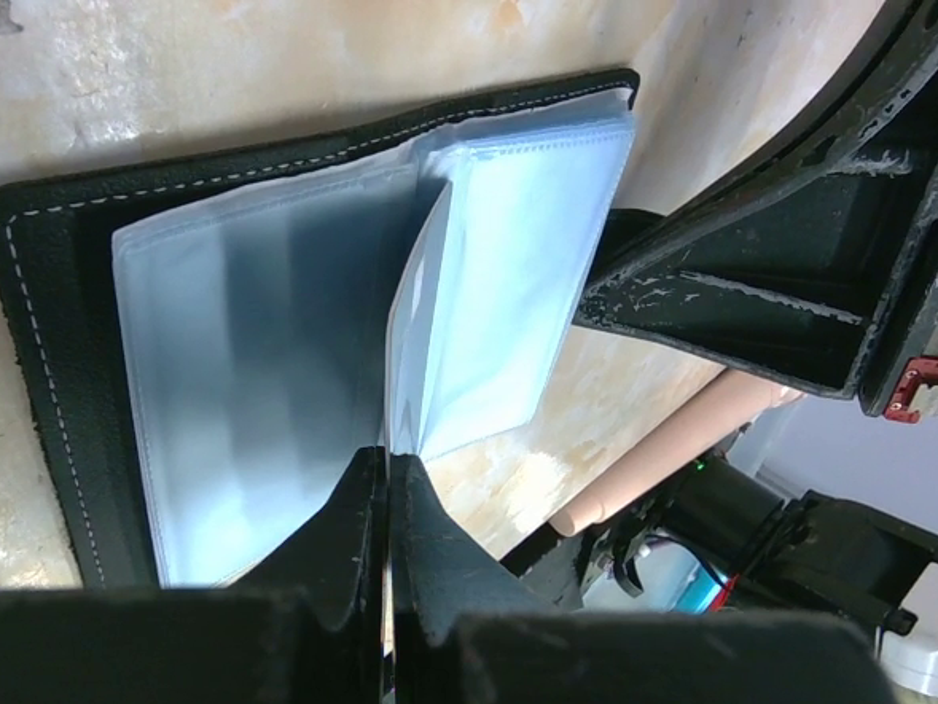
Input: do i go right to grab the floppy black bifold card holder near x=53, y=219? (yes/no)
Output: No.
